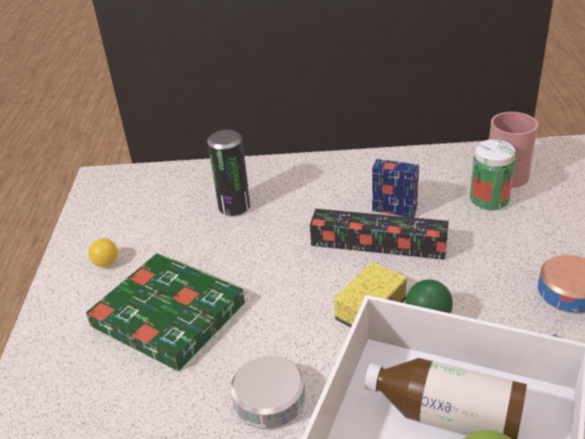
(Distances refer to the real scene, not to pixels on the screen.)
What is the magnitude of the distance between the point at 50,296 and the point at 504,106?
1.107 meters

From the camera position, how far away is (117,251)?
1031 millimetres

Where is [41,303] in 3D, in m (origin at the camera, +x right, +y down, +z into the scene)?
(-0.352, 0.118, 0.987)

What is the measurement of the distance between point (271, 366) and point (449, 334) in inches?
8.50

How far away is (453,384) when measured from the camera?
0.737m

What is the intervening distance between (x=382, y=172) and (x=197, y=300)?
343 mm

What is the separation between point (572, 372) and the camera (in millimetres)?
789

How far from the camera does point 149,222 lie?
112.1 centimetres

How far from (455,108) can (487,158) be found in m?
0.611

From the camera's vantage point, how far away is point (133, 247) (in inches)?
42.29

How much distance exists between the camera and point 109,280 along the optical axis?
1015mm

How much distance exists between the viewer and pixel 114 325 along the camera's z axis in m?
0.903

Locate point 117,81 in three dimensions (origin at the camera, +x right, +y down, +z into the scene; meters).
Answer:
(-0.391, -0.307, 1.559)

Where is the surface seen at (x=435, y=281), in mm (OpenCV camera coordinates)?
(183, 80, 883)

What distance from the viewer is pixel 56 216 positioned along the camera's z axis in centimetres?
277.7

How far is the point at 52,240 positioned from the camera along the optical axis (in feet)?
3.615
